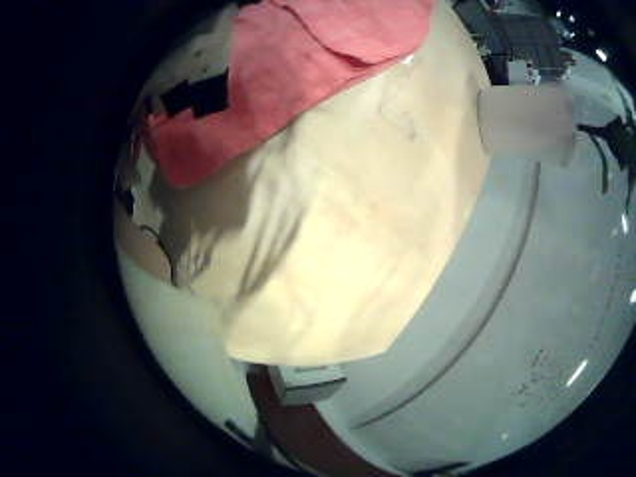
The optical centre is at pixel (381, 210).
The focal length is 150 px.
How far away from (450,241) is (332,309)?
24.4cm

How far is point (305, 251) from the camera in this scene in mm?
117

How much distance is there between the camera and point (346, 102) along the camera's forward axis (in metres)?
0.10

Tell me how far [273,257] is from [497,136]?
405mm

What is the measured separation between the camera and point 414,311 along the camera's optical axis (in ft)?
0.93

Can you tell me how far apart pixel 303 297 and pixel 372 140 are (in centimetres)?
16.5

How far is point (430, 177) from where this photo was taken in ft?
0.63

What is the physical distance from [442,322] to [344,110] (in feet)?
2.74

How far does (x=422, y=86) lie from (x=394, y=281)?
0.861 ft

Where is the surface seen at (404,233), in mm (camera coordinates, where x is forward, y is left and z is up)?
(188, -29, -30)

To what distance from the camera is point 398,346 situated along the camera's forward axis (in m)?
0.61

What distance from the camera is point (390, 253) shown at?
18.1 centimetres

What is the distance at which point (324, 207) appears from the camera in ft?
0.39

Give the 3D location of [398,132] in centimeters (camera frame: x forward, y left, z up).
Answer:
(14.3, -1.8, 8.0)

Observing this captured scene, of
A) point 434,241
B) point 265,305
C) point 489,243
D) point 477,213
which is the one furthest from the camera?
point 477,213

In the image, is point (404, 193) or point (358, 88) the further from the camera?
point (404, 193)

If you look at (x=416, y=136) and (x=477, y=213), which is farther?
(x=477, y=213)

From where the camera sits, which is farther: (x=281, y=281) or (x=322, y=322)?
(x=322, y=322)

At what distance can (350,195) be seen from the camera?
5.13 inches

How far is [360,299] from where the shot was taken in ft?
0.56

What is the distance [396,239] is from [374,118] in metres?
0.14

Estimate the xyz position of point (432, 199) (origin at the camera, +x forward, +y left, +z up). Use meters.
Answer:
(0.207, -0.073, 0.015)

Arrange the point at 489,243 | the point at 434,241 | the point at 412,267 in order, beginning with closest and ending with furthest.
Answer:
the point at 412,267
the point at 434,241
the point at 489,243
